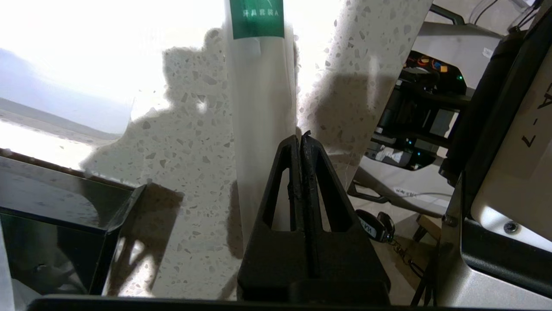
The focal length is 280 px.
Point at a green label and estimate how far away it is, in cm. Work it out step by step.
Location: (258, 20)
Endpoints: (231, 19), (283, 18)
Apparent size = sqrt((283 - 231)**2 + (19 - 18)**2) = 52 px
Physical size ~ 2.3 cm
Depth = focal length * physical size / apparent size = 280 * 2.3 / 52 = 12.4 cm
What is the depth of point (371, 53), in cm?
14.9
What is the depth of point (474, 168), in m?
0.249
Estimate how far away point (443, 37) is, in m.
0.770
